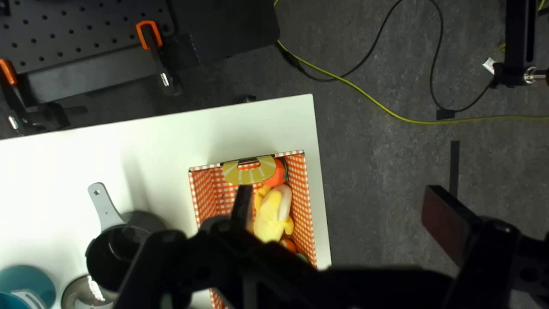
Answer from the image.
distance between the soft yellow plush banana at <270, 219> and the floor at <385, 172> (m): 1.099
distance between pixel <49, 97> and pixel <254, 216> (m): 0.378
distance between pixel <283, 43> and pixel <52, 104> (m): 0.953
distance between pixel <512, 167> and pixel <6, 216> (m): 1.971
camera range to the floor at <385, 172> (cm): 149.4
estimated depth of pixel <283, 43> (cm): 130.3
